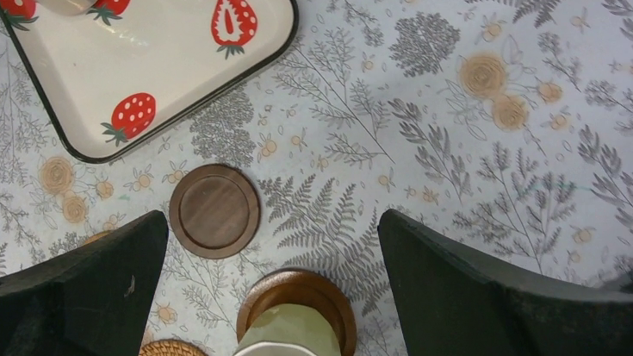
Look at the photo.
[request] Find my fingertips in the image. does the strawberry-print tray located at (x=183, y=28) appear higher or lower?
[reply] higher
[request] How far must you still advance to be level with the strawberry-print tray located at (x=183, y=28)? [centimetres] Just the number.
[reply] 26.4
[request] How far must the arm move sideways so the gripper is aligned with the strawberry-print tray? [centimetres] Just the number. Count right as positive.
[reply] -9.0
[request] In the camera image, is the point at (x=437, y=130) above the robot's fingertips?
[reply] yes
